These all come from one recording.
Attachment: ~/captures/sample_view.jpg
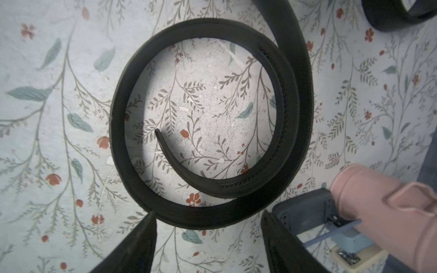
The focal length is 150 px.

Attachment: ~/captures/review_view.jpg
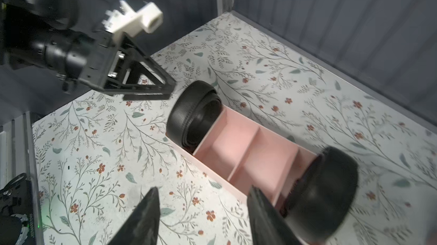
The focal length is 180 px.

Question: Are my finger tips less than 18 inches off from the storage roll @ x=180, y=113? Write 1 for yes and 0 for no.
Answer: 1

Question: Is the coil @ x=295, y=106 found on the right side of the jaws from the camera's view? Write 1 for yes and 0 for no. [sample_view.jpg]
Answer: 1

